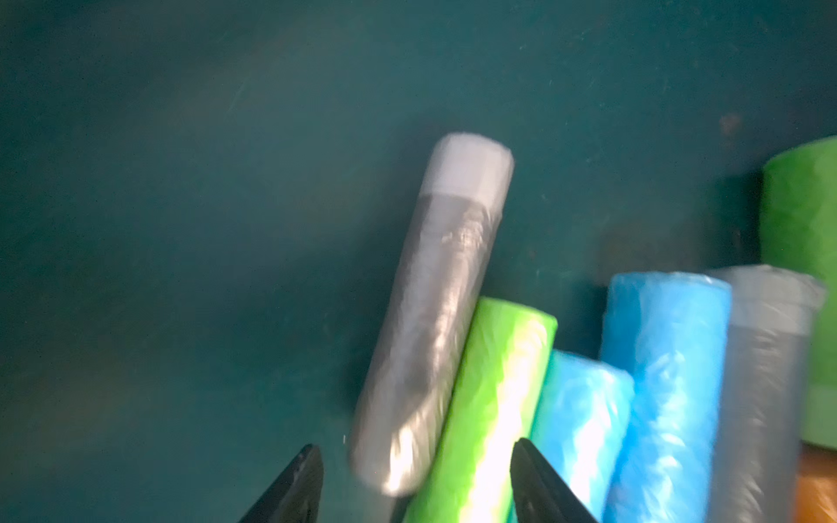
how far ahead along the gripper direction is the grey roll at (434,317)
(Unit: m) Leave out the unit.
0.046
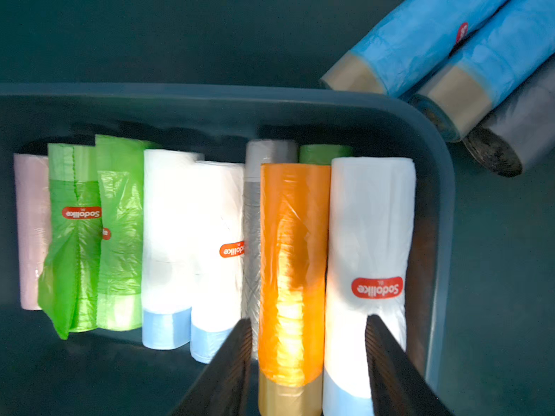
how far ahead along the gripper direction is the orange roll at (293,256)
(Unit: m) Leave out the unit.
0.047
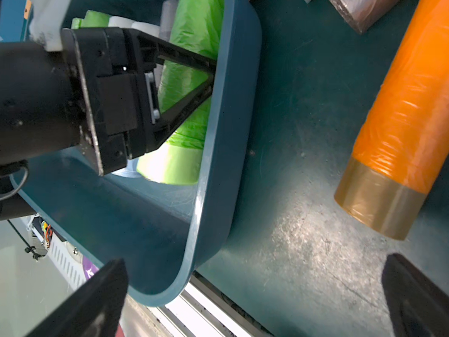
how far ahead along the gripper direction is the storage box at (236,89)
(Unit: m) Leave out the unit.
0.117
